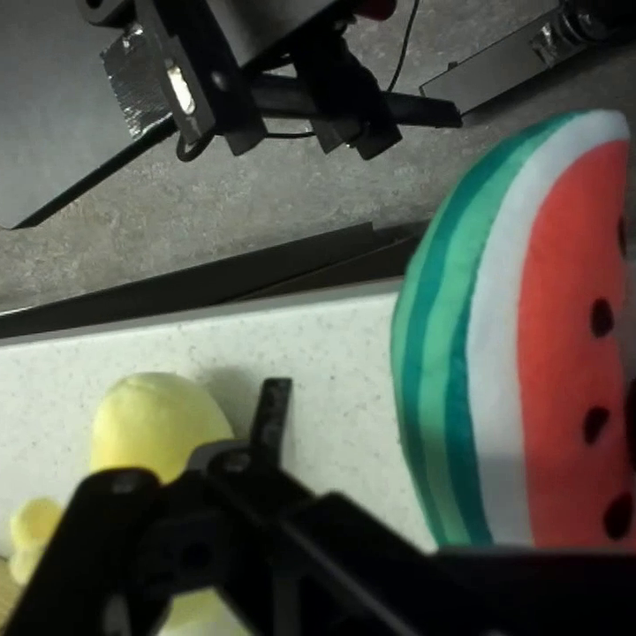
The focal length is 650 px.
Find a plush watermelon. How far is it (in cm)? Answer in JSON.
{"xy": [508, 374], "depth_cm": 12.5}
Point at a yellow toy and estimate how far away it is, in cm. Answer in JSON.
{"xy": [158, 416], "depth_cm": 20.2}
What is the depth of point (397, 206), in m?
1.130
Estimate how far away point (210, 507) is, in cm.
11.2
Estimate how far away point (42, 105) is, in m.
0.320
